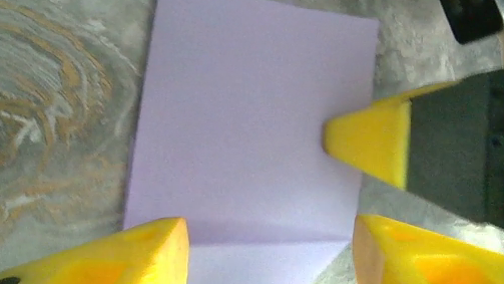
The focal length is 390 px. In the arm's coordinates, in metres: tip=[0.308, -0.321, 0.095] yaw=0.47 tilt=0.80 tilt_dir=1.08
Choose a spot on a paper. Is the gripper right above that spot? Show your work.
Paper: at (248, 73)
Spot straight below the gripper: (139, 175)
Gap right in the picture ≈ 0.048 m
Gap up in the picture ≈ 0.041 m
Picture right, in the arm's axes = (cos(yaw), sin(yaw)) = (cos(0.47), sin(0.47)) = (0.892, 0.453)
Picture up, in the arm's axes = (-sin(yaw), cos(yaw)) = (-0.453, 0.892)
Move = gap right · picture right + gap up · picture up = 0.048 · (0.892, 0.453) + 0.041 · (-0.453, 0.892) = (0.024, 0.058) m
New position = tip + move = (0.308, -0.321) + (0.024, 0.058) = (0.332, -0.263) m
Distance to move = √(0.024² + 0.058²) = 0.063 m
Lined up (within 0.02 m)? 0.063 ≥ 0.02, so no
